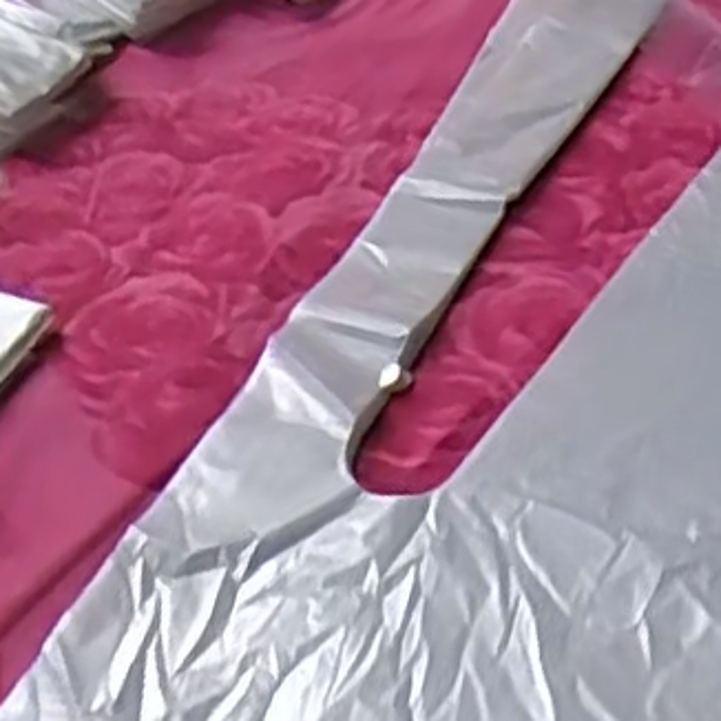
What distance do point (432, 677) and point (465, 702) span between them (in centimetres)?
1.3

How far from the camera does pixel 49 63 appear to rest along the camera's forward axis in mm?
639

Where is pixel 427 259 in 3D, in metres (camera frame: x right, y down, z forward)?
(0.028, -0.042, 0.534)

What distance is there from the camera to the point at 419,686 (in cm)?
40.4

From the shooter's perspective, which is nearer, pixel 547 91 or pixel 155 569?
pixel 155 569

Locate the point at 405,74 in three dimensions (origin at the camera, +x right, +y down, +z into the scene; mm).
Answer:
(23, -144, 633)

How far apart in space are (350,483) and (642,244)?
0.158 meters

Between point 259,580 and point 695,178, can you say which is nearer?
point 259,580

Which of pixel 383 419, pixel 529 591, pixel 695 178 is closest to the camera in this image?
pixel 529 591

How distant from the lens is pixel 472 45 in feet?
2.166

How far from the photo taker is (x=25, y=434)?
498 mm

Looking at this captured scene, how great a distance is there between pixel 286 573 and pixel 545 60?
0.308m

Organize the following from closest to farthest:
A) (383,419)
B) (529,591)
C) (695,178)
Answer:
(529,591) < (383,419) < (695,178)

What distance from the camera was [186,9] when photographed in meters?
0.677

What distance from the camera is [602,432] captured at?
0.457 metres

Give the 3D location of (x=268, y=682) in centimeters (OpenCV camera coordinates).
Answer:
(-2.8, 9.8, 41.1)

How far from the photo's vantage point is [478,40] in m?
0.665

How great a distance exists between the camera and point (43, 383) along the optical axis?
0.515 m

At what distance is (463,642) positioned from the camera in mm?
412

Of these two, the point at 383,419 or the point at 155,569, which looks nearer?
the point at 155,569

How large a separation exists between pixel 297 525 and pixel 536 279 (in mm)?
150

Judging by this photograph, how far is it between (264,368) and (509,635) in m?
0.141

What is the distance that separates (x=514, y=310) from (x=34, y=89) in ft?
0.895
